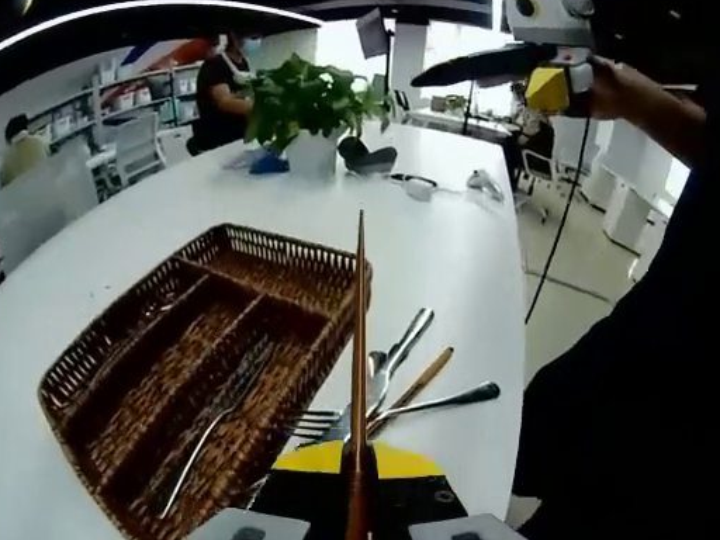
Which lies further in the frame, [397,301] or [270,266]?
[270,266]

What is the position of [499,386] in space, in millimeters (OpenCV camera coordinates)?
(144, 115, 262)

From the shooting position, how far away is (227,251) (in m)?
0.426

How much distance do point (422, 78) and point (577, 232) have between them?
3016 millimetres

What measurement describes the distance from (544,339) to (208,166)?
1666 mm

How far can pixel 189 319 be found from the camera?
0.296m

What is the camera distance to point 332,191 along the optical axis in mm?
655

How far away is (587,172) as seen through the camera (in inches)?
129.43

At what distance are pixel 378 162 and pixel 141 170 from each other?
2482mm

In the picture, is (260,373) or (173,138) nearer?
(260,373)

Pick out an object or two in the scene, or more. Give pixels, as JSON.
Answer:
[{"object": "wooden-handled utensil", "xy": [360, 398]}]

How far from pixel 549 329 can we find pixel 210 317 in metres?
1.577

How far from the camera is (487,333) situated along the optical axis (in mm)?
322

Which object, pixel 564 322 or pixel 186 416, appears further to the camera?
pixel 564 322

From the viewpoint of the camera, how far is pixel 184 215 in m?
0.561

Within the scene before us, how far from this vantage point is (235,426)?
214 millimetres

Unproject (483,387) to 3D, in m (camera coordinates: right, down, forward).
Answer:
(0.122, 0.114, 0.259)

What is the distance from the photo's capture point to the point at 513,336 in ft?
1.046
